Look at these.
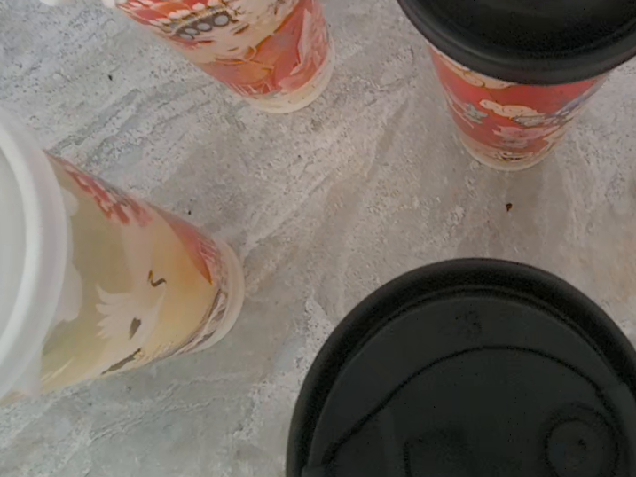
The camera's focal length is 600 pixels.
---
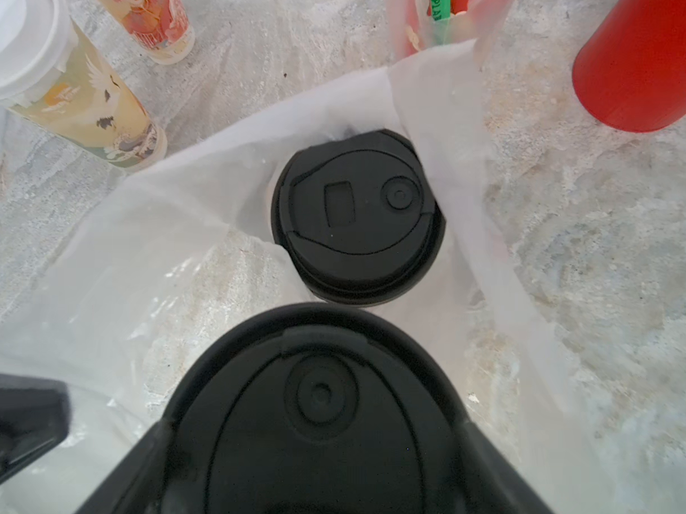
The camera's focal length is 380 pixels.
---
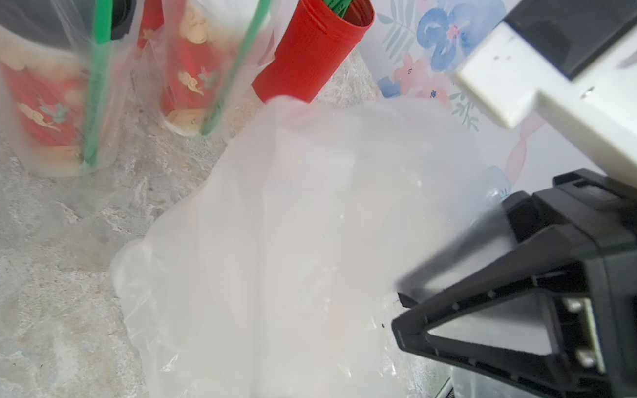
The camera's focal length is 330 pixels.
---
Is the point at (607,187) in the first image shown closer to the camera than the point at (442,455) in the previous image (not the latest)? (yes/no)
No

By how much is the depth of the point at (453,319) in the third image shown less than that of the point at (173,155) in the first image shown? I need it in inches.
8.1 inches

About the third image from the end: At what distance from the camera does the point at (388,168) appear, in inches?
12.7 inches

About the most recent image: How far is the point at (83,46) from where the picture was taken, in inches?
6.5 inches

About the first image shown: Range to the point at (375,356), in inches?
5.3 inches

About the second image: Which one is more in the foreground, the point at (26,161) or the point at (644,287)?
The point at (644,287)

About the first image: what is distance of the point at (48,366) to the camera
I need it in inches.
7.7 inches

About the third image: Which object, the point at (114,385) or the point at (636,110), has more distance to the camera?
The point at (114,385)

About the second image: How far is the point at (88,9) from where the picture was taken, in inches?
17.4 inches

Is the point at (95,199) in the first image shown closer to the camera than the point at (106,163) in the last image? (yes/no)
Yes

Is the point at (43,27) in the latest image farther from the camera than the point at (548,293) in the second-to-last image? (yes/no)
No

